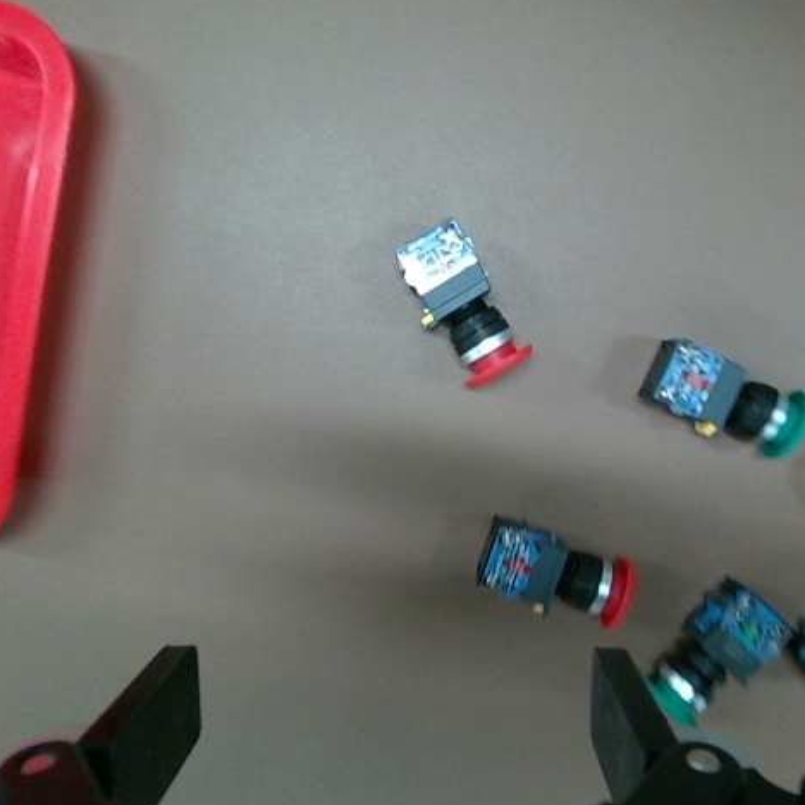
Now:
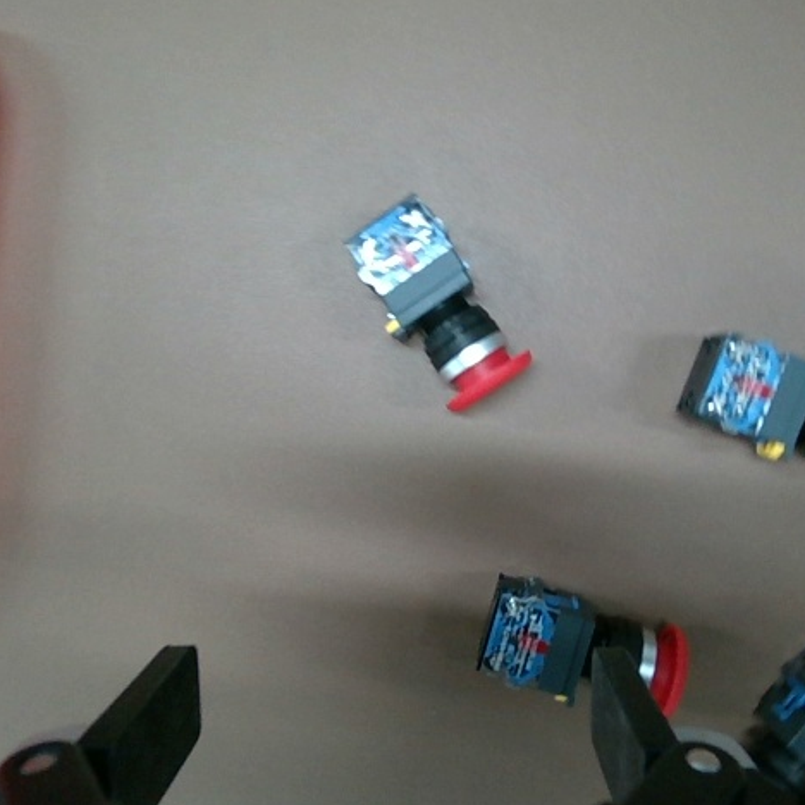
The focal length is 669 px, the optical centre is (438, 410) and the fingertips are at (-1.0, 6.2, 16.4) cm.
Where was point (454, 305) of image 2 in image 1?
[476, 305]
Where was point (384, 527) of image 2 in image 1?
[406, 475]
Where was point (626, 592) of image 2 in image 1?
[591, 531]
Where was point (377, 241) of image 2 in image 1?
[420, 252]
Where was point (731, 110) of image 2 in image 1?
[694, 165]
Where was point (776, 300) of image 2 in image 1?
[718, 315]
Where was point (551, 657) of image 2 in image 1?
[533, 577]
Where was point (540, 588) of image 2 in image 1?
[526, 527]
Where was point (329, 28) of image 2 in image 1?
[384, 73]
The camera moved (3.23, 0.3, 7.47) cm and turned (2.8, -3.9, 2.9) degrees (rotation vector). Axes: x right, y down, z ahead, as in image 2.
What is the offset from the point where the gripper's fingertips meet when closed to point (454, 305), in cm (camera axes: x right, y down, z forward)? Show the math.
In image 1: (476, 305)
Lens distortion: small
Corrected for the turn = (476, 305) rotated by (-2.8, 3.9, -2.9) degrees = (517, 335)
Shift in x = 517 - 454 = 63 px
Pixels from centre = 517 - 438 = 79 px
Depth = (focal length * move right - pixels from centre * move ahead) / shift = (669 * 3.23 - 79 * 7.47) / 63 = (2160.87 - 590.13) / 63 = 1570.74 / 63 = 24.9 cm
Right of the camera = (x - centre x) * depth / focal length = (454 - 438) * 24.9 / 669 = 0.6 cm
Down from the camera = (y - centre y) * depth / focal length = (305 - 410) * 24.9 / 669 = -3.9 cm
Offset = (right, down, depth) - fingertips = (0.6, -3.9, 24.9) - (-1.0, 6.2, 16.4) = (1.6, -10.1, 8.5) cm
Is that point where the fingertips would close? no
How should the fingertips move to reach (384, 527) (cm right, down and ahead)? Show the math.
In image 1: (406, 475)
Lens distortion: small
Corrected for the turn = (406, 475) rotated by (-2.8, 3.9, -2.9) degrees = (456, 509)
Shift in x = 456 - 384 = 72 px
Pixels from centre = 456 - 438 = 18 px
Depth = (focal length * move right - pixels from centre * move ahead) / shift = (669 * 3.23 - 18 * 7.47) / 72 = (2160.87 - 134.46) / 72 = 2026.41 / 72 = 28.1 cm
Right of the camera = (x - centre x) * depth / focal length = (384 - 438) * 28.1 / 669 = -2.3 cm
Down from the camera = (y - centre y) * depth / focal length = (527 - 410) * 28.1 / 669 = 4.9 cm
Offset = (right, down, depth) - fingertips = (-2.3, 4.9, 28.1) - (-1.0, 6.2, 16.4) = (-1.3, -1.3, 11.7) cm
Is that point where the fingertips would close? no
